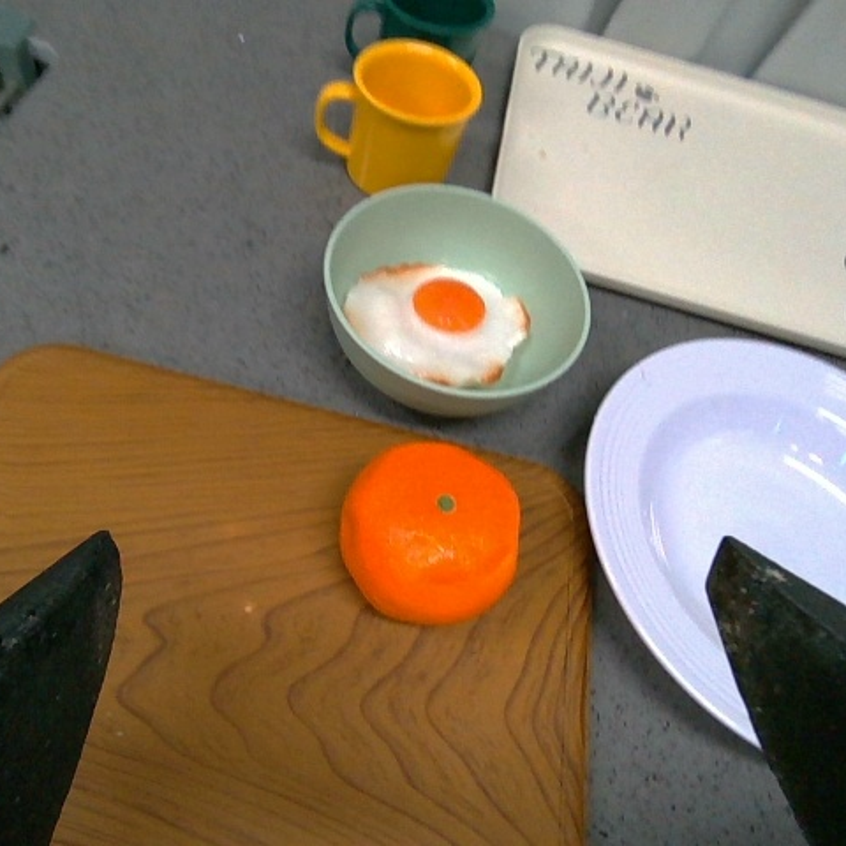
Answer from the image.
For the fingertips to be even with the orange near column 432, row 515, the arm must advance 0.135m.
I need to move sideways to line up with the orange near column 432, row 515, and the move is 0.024m to the right.
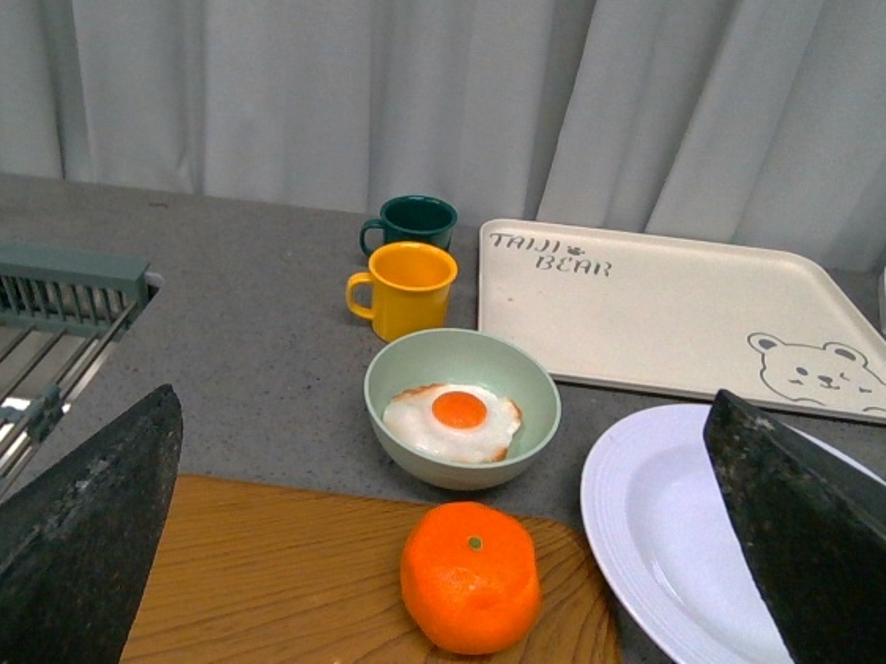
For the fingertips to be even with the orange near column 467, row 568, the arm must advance 0.122m.
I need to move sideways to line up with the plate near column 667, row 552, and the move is 0.171m to the right.
